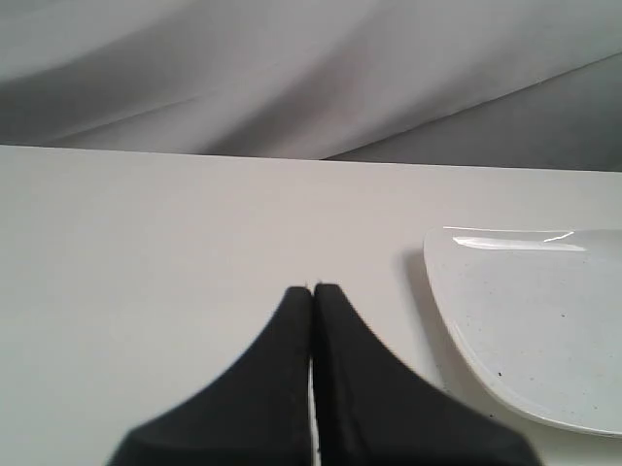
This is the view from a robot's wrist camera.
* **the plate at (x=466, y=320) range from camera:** 389 millimeters.
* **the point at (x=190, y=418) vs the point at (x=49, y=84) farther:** The point at (x=49, y=84).
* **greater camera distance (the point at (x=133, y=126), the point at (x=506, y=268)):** The point at (x=133, y=126).
